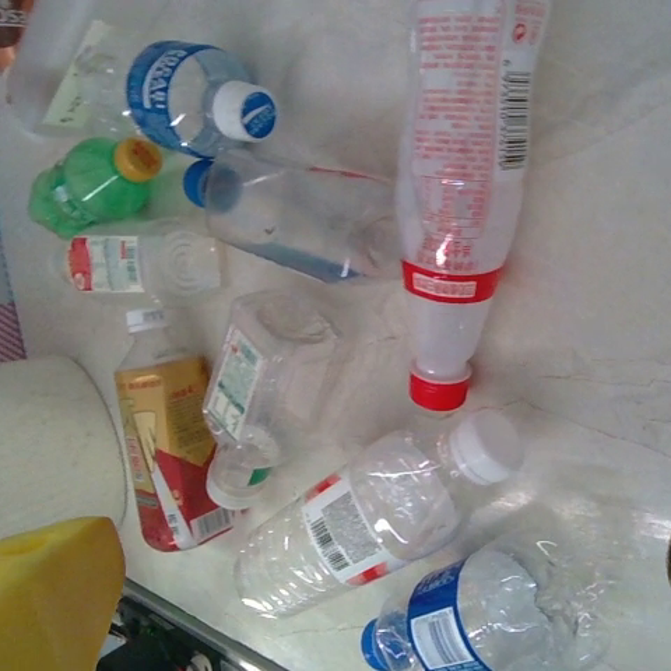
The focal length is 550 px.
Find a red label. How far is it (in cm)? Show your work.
Position in the image: (442, 287)
Endpoints: (404, 280), (495, 287)
Apparent span = sqrt((495 - 404)^2 + (287 - 280)^2) = 91 px
Real span: about 4.0 cm
Distance from the camera = focal length * real span / apparent span = 550 * 4.0 / 91 = 24.2 cm
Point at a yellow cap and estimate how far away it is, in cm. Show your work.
Position in the image: (137, 157)
Endpoints: (137, 139), (137, 182)
Apparent span = 182 - 139 = 43 px
Real span: about 3.0 cm
Distance from the camera = focal length * real span / apparent span = 550 * 3.0 / 43 = 38.4 cm
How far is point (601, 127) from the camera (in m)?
0.223
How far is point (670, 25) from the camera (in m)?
0.201
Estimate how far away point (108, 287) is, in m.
0.395
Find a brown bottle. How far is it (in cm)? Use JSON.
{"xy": [2, 41], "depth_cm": 47.7}
